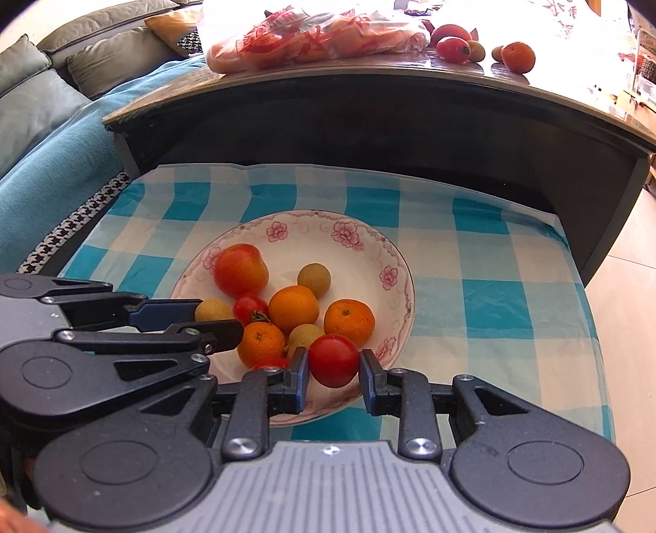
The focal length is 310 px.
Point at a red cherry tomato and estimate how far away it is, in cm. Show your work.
Pixel: (333, 360)
Opposite edges: (333, 334), (333, 388)
Size in the image = 388 - 334 = 54 px
Actual size ≈ 2.5 cm
Depth = focal length · actual size / size in the image = 310 · 2.5 / 54 = 14.4 cm
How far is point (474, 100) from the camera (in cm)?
19.7
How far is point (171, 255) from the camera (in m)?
0.295
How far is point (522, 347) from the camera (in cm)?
18.9
